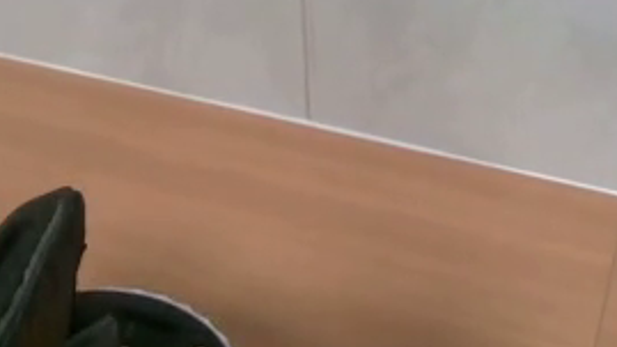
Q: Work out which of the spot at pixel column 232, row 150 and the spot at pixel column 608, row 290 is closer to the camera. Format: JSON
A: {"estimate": "spot at pixel column 608, row 290"}
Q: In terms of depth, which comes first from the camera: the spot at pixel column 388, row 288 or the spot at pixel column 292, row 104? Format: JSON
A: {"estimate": "spot at pixel column 388, row 288"}
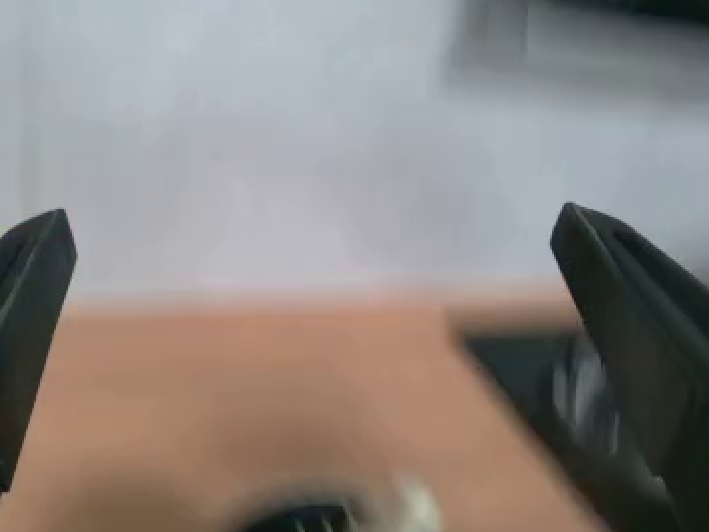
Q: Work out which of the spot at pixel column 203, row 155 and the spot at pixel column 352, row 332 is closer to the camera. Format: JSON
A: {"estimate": "spot at pixel column 203, row 155"}
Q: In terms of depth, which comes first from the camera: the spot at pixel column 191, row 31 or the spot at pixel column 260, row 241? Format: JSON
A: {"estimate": "spot at pixel column 191, row 31"}
